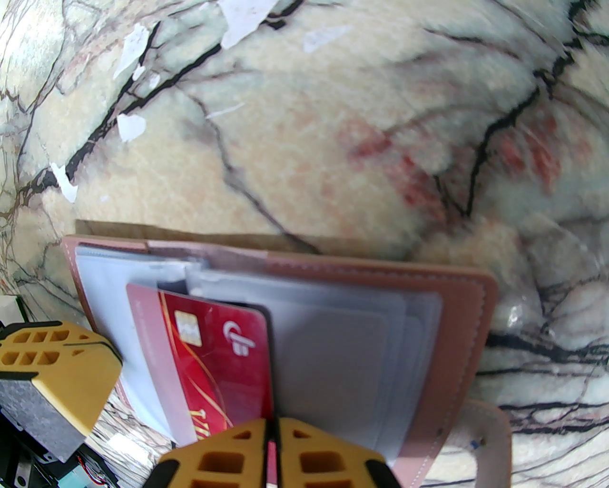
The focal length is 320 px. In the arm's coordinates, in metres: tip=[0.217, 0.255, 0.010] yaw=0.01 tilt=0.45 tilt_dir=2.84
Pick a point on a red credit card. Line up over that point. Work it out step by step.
Red credit card: at (219, 343)
Going straight down, the gripper lands at: (283, 403)
Offset right in the picture ≈ -0.020 m
Offset up in the picture ≈ 0.019 m
Picture right, in the arm's axes = (cos(yaw), sin(yaw)) = (cos(0.01), sin(0.01)) = (1.000, 0.010)
Picture up, in the arm's axes = (-sin(yaw), cos(yaw)) = (-0.010, 1.000)
Move = offset right * picture right + offset up * picture up = -0.020 * (1.000, 0.010) + 0.019 * (-0.010, 1.000) = (-0.020, 0.019) m
New position = tip + move = (0.217, 0.255) + (-0.020, 0.019) = (0.197, 0.274) m
Length of the move = sqrt((-0.020)^2 + 0.019^2) = 0.028 m
Lined up already (within 0.02 m)? 0.028 >= 0.02, so no
